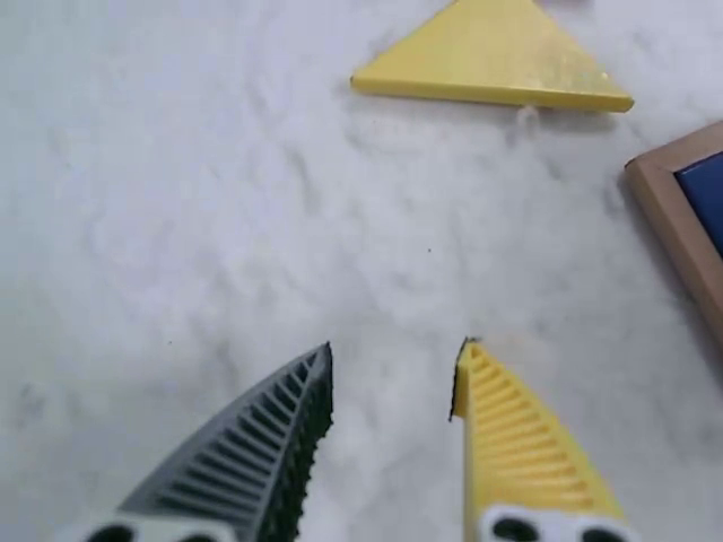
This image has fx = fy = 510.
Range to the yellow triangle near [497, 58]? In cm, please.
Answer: about 15.7 cm
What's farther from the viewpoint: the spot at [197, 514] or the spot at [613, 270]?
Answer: the spot at [613, 270]
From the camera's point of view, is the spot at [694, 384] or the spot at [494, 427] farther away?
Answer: the spot at [694, 384]
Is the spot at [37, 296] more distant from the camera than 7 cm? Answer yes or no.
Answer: yes
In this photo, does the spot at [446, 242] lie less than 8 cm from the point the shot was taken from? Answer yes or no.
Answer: no
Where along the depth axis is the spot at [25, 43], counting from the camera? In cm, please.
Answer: about 17.4 cm
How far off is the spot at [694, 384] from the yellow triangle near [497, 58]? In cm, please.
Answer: about 11.4 cm
